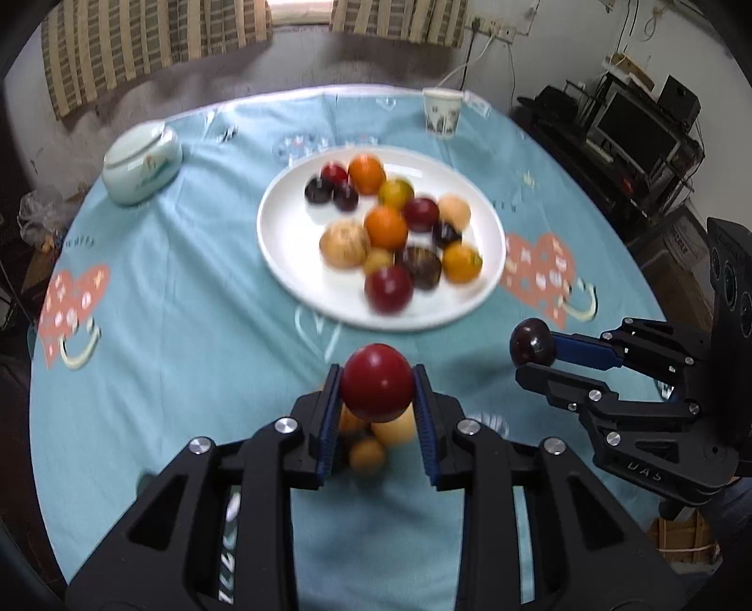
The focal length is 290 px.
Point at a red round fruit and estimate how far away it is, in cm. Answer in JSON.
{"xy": [377, 387], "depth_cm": 10.2}
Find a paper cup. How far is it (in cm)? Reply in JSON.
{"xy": [442, 105], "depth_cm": 38.4}
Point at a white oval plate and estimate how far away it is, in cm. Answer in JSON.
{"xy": [291, 225], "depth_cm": 28.1}
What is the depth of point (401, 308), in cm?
22.9
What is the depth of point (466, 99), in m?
0.549
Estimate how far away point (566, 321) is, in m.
0.276
